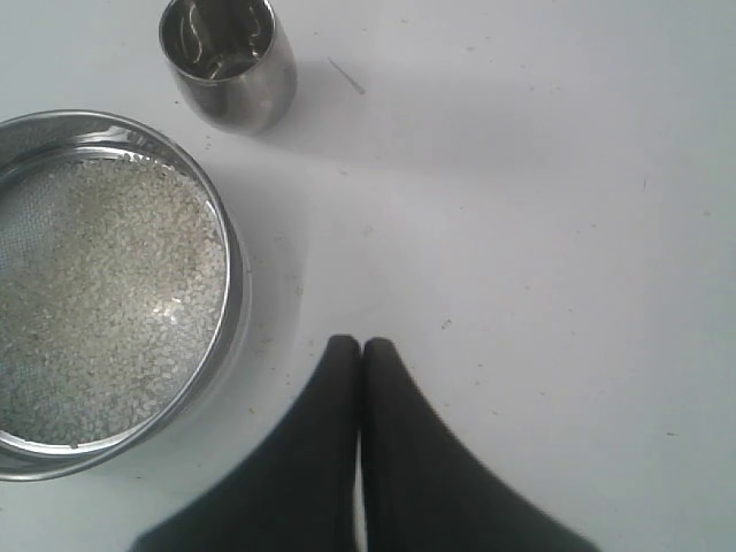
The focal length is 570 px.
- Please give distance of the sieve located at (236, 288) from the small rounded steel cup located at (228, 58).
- 16.9 cm.
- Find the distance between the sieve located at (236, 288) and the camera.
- 36.4 cm.
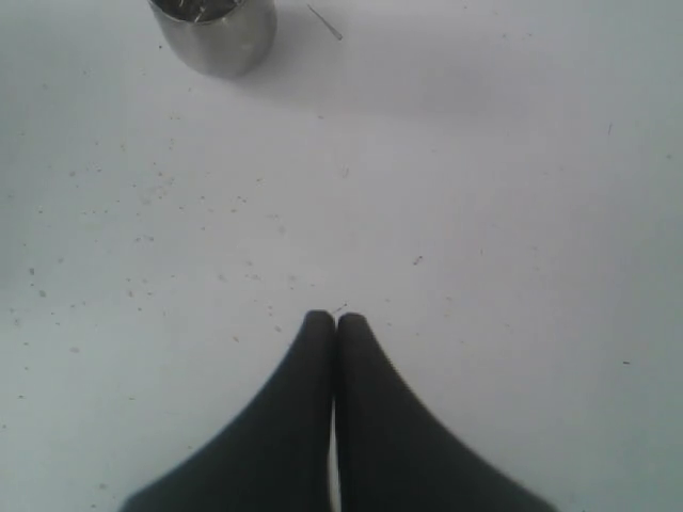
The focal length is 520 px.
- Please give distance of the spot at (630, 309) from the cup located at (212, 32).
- 32.4 cm.
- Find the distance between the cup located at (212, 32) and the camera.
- 33.2 cm.
